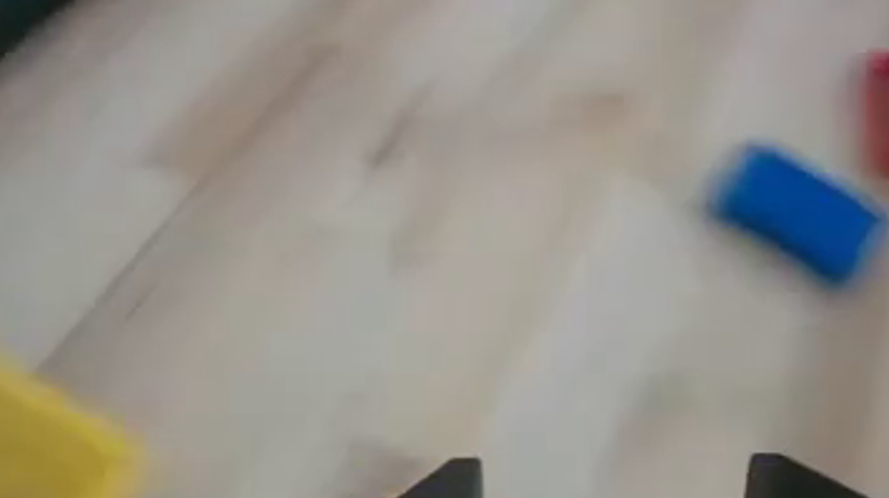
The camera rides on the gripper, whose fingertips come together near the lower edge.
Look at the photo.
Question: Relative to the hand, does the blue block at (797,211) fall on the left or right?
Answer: right

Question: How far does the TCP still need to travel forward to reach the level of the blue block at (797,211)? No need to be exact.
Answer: 22 cm

